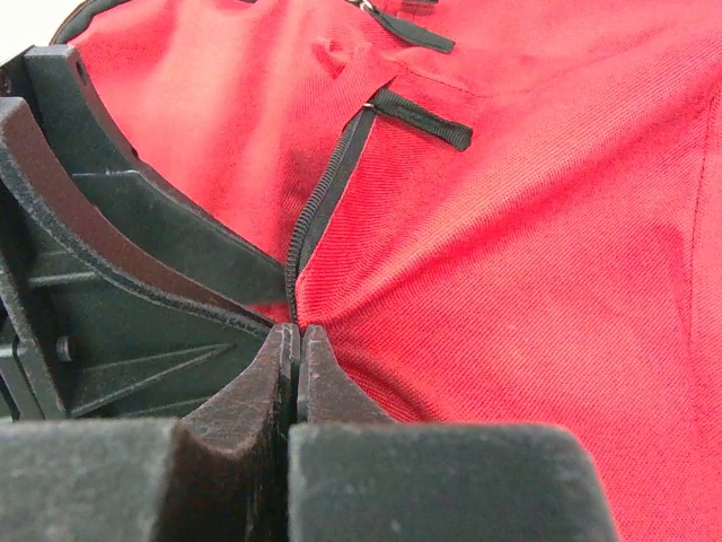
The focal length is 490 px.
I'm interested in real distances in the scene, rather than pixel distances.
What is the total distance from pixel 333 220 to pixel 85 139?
0.085 m

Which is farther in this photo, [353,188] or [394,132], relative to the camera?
[394,132]

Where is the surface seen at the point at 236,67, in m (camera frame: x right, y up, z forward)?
(-0.065, 0.105, 0.248)

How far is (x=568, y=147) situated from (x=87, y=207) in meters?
0.176

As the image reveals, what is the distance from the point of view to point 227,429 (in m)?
0.071

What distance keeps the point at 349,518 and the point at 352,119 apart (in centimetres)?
17.7

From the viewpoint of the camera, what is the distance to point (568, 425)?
0.171 meters

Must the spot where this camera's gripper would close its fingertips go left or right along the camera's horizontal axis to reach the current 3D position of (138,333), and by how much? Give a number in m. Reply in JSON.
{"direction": "left", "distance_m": 0.045}

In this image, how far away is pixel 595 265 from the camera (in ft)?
0.659

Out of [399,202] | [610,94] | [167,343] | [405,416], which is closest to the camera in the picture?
[167,343]

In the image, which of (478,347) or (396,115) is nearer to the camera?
(478,347)

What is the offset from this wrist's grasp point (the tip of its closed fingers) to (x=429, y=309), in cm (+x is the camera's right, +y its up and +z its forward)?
(4.1, 0.6, 2.4)

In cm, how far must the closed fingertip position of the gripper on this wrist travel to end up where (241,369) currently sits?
2.4

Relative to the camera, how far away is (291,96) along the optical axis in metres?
0.212

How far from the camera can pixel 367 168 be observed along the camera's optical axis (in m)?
0.187

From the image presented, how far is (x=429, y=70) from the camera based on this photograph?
0.234m

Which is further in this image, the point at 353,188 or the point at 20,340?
the point at 353,188

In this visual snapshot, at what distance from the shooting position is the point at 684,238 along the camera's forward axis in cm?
21.4

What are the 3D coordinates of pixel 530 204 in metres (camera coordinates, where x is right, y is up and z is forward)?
(0.065, 0.025, 0.194)

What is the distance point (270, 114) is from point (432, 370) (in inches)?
5.83

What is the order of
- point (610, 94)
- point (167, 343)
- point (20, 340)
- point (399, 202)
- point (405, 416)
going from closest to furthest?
point (20, 340) → point (167, 343) → point (405, 416) → point (399, 202) → point (610, 94)

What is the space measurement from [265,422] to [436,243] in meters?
0.113

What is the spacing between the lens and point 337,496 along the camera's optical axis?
3.1 cm

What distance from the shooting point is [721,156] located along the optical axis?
228 millimetres

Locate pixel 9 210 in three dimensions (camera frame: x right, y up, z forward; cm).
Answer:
(-7.6, 1.3, 9.9)

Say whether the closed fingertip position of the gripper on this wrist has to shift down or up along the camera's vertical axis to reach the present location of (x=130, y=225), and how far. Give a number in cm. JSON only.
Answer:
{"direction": "up", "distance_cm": 3.6}

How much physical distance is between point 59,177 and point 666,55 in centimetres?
24.3
